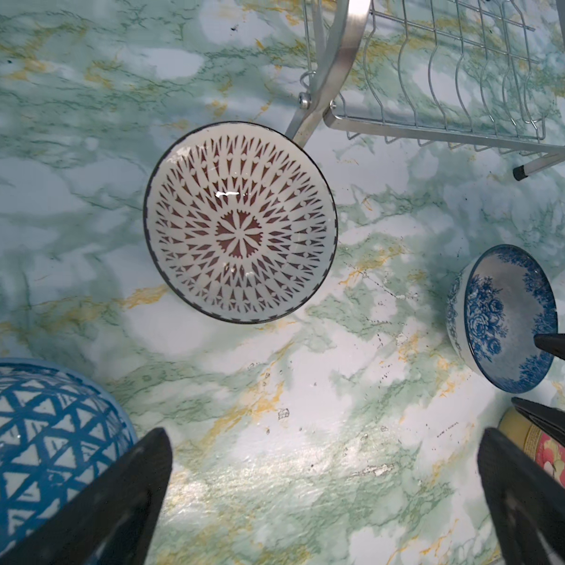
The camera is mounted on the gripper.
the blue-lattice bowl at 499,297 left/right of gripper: right
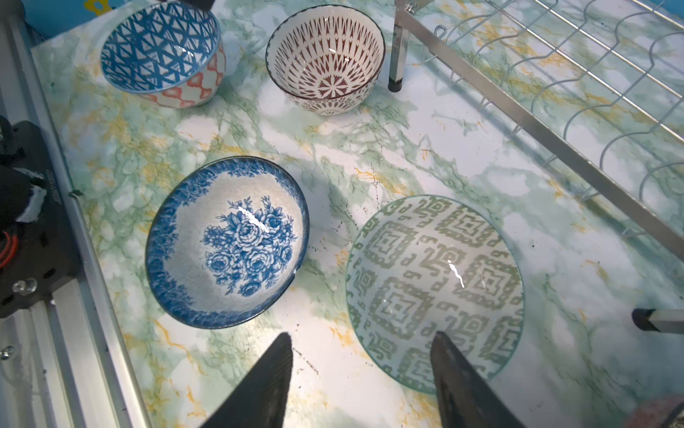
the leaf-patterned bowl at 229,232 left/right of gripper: left
